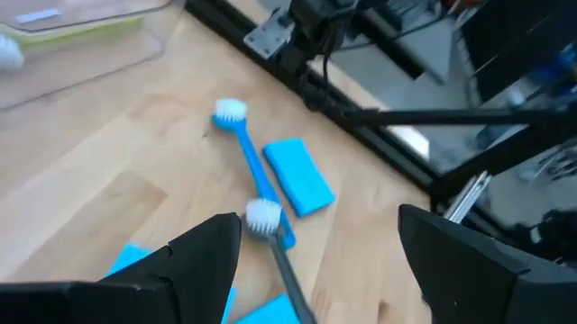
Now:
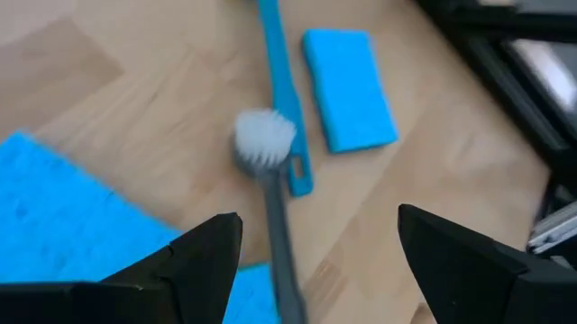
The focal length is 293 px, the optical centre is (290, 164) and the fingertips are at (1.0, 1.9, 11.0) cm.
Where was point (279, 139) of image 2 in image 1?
[273, 213]
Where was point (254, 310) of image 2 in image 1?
out of view
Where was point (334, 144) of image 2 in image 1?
[299, 211]
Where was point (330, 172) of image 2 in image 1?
[301, 229]
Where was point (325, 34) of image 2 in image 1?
[277, 145]
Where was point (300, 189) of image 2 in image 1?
[289, 243]
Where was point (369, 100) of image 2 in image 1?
[312, 179]
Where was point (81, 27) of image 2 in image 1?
[136, 172]
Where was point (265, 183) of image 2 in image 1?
[272, 242]
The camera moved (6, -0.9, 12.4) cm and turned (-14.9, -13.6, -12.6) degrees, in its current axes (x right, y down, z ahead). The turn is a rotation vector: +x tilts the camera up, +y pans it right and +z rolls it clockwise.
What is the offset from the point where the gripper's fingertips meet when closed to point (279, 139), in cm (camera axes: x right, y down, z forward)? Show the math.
Same point in image 1: (273, 213)
Lens distortion: small
Without the rotation = (273, 213) rotated by (14.9, 13.6, 12.6) degrees = (341, 139)
Parallax in x = 341 - 279 = 62 px
Pixels from centre = 341 - 290 = 51 px
Depth = (focal length · move right - pixels from centre · move ahead) / parallax = (293 · 6 - 51 · 12.4) / 62 = (1758 - 632.4) / 62 = 1125.6 / 62 = 18.2 cm
Right of the camera = (x - centre x) · depth / focal length = (279 - 290) · 18.2 / 293 = -0.7 cm
Down from the camera = (y - centre y) · depth / focal length = (139 - 164) · 18.2 / 293 = -1.6 cm
From the fingertips = (right, down, depth) - fingertips = (-0.7, -1.6, 18.2) - (1.0, 1.9, 11.0) = (-1.7, -3.5, 7.2) cm
Between the fingers? no
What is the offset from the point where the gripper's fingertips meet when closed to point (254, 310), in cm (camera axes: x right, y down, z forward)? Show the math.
Same point in image 1: out of view, so can't triangulate
Depth by eye ≈ 17.2 cm
Right of the camera = (x - centre x) · depth / focal length = (254 - 290) · 17.2 / 293 = -2.1 cm
Down from the camera = (y - centre y) · depth / focal length = (310 - 164) · 17.2 / 293 = 8.6 cm
From the fingertips = (right, down, depth) - fingertips = (-2.1, 8.6, 17.2) - (1.0, 1.9, 11.0) = (-3.1, 6.7, 6.2) cm
Between the fingers? no
